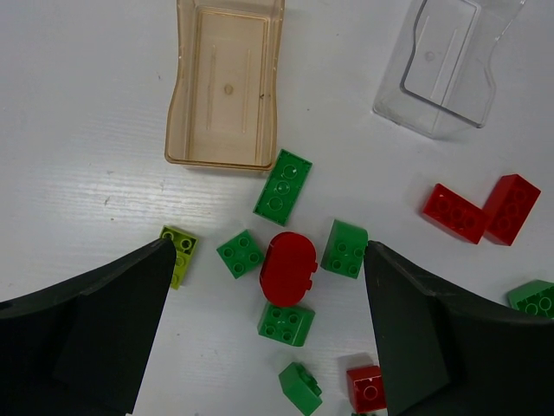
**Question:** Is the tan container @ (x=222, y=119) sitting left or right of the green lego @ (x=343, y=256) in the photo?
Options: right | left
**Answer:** left

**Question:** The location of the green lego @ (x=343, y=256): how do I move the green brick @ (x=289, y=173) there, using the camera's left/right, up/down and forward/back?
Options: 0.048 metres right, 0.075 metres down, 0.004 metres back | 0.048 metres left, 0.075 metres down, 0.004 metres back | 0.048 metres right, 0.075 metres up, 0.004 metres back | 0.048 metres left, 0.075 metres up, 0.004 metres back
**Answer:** 0.048 metres right, 0.075 metres down, 0.004 metres back

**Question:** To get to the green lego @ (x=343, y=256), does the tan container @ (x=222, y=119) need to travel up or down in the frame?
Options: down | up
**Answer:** down

